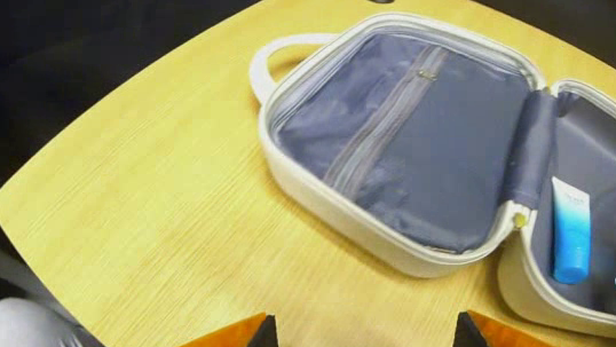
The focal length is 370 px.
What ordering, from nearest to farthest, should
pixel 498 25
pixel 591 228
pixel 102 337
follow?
pixel 102 337, pixel 591 228, pixel 498 25

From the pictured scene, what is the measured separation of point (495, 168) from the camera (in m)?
0.257

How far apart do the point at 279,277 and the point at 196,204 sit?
0.097 m

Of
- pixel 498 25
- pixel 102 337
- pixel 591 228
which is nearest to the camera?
pixel 102 337

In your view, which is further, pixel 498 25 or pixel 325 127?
pixel 498 25

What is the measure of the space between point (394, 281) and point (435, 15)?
455mm

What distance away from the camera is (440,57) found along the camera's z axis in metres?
0.340

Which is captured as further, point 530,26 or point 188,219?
point 530,26

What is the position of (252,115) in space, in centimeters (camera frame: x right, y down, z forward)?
(-5.5, -6.4, 34.6)

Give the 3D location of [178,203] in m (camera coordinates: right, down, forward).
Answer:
(-0.110, 0.028, 0.291)

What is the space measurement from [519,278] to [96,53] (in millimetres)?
831

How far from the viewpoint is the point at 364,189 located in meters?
0.246

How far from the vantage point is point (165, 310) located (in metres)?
0.238

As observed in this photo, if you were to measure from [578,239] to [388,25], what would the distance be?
0.308 meters

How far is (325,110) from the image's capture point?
292 millimetres

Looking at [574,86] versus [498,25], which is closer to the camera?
[574,86]

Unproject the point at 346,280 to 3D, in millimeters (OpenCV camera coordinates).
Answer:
(26, 90, 257)

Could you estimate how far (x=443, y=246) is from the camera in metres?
0.215

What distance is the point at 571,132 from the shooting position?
335 mm

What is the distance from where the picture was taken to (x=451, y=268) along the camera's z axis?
0.208 m

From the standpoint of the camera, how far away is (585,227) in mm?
253

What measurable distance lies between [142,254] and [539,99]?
382mm

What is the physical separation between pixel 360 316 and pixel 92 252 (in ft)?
0.736
